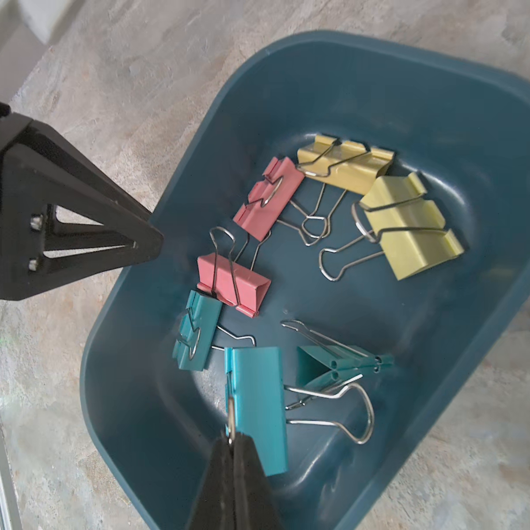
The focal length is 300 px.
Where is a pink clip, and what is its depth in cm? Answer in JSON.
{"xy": [268, 197], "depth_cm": 19.4}
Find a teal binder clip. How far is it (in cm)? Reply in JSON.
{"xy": [198, 324], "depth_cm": 20.7}
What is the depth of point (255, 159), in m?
0.21
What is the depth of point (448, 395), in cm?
10.7
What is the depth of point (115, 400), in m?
0.20
